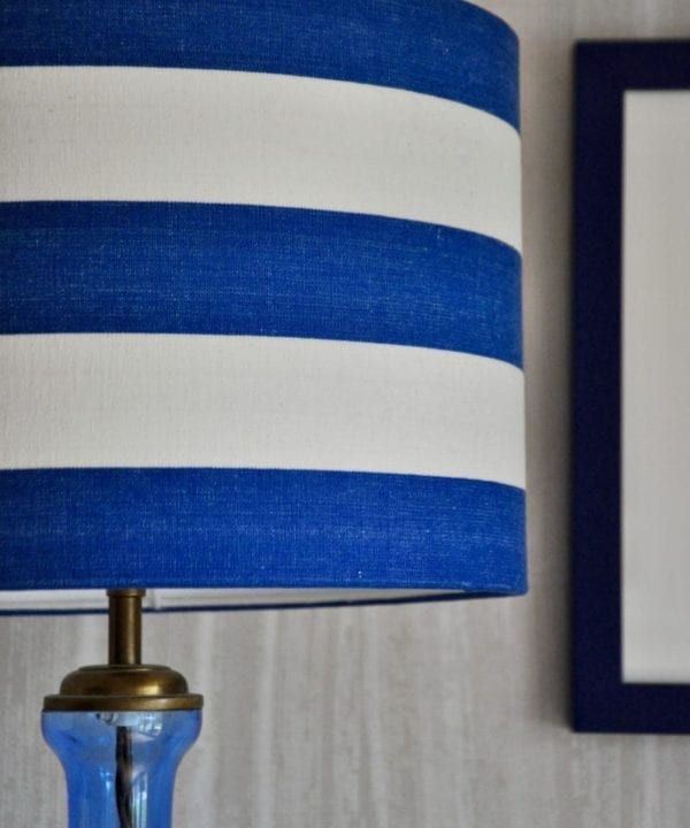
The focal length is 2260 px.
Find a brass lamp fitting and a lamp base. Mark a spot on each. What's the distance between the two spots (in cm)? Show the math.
Brass lamp fitting: pixel (124, 671), depth ~ 107.6 cm
Lamp base: pixel (121, 764), depth ~ 108.0 cm
Difference in the image plane ~ 4.5 cm
Depth difference = 108.0 - 107.6 = 0.4 cm
Total distance = sqrt(difference in the image plane**2 + depth difference**2) = sqrt(4.5**2 + 0.4**2) = 4.5 cm
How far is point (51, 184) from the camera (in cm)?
96.8
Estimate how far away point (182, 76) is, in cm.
97.6
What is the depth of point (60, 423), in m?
0.953
